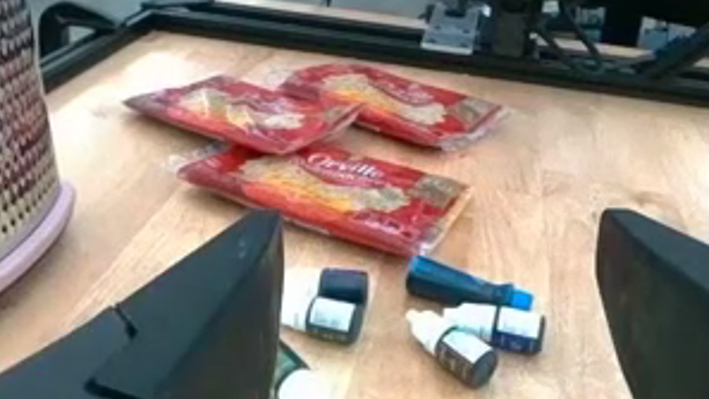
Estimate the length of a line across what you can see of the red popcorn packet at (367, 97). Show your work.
Actual size ≈ 16.8 cm
Opposite edges: (291, 75), (486, 132)
Apparent size = √((486 − 291)² + (132 − 75)²) = 203 px
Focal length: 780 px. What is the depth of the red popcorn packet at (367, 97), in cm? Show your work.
Depth = focal length × actual size / apparent size = 780 × 16.8 / 203 = 64.6 cm
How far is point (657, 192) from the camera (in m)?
0.555
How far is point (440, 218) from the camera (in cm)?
46.1
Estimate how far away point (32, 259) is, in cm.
37.9
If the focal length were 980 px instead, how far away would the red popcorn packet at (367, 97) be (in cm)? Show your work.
Depth = focal length × actual size / apparent size = 980 × 16.8 / 203 = 81.1 cm
